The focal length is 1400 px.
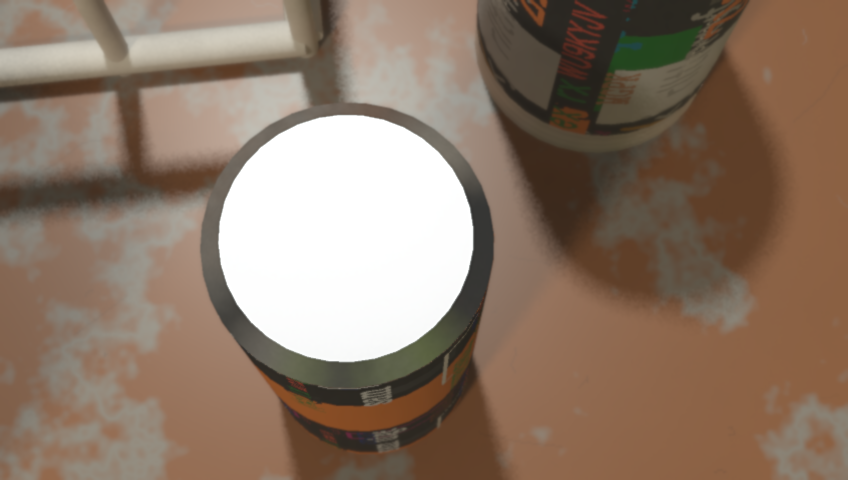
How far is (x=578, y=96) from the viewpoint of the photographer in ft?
1.150

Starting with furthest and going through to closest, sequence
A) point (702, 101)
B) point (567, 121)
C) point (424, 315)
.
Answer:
1. point (702, 101)
2. point (567, 121)
3. point (424, 315)

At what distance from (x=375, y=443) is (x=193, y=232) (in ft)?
0.284

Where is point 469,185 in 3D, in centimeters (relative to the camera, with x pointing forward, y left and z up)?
(25.1, -0.8, 1.0)

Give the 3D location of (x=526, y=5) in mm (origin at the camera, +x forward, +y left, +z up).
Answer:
(319, -23, 54)

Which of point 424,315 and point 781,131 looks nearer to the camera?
point 424,315

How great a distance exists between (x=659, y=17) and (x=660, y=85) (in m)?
0.047

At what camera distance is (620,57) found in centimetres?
32.1

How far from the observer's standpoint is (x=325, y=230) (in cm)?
24.7

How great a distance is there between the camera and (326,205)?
24.9 cm

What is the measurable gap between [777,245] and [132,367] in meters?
0.179

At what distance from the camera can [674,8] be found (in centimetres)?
29.5

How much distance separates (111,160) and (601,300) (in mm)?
142

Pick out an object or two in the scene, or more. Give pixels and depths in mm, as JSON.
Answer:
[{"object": "can", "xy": [352, 270], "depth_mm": 246}]

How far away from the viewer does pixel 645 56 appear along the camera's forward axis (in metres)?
0.321

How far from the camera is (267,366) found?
0.809ft

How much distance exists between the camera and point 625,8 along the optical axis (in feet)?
0.968

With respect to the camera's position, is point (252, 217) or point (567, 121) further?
point (567, 121)
